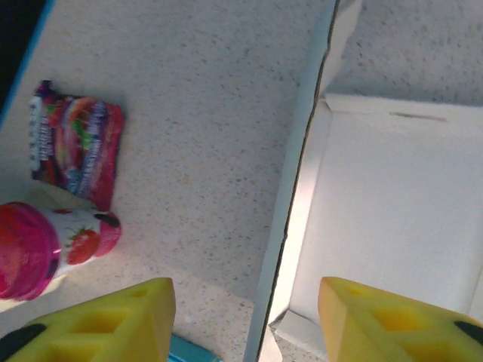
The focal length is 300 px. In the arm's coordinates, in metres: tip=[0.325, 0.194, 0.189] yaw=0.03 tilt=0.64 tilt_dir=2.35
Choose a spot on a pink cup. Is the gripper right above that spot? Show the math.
Pink cup: pixel (38, 250)
Where the gripper would land: (340, 222)
Gap right in the picture ≈ -0.241 m
Gap up in the picture ≈ -0.024 m
Picture right, in the arm's axes = (cos(yaw), sin(yaw)) = (cos(0.03), sin(0.03)) = (1.000, 0.030)
Picture up, in the arm's axes = (-sin(yaw), cos(yaw)) = (-0.030, 1.000)
Move = gap right × picture right + gap up × picture up = -0.241 × (1.000, 0.030) + (-0.024) × (-0.030, 1.000) = (-0.240, -0.031) m
Target = tip + move = (0.325, 0.194) + (-0.240, -0.031) = (0.085, 0.163) m
Length of the move = √((-0.240)² + (-0.031)²) = 0.242 m
Lined up (within 0.02 m)? 0.242 ≥ 0.02, so no
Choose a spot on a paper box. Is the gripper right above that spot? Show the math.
Paper box: pixel (392, 204)
Where the gripper would land: (340, 222)
Gap right in the picture ≈ 0.039 m
Gap up in the picture ≈ 0.016 m
Picture right, in the arm's axes = (cos(yaw), sin(yaw)) = (cos(0.03), sin(0.03)) = (1.000, 0.030)
Picture up, in the arm's axes = (-sin(yaw), cos(yaw)) = (-0.030, 1.000)
Move = gap right × picture right + gap up × picture up = 0.039 × (1.000, 0.030) + 0.016 × (-0.030, 1.000) = (0.039, 0.017) m
Target = tip + move = (0.325, 0.194) + (0.039, 0.017) = (0.364, 0.211) m
Length of the move = √(0.039² + 0.017²) = 0.043 m
Lined up (within 0.02 m)? 0.043 ≥ 0.02, so no
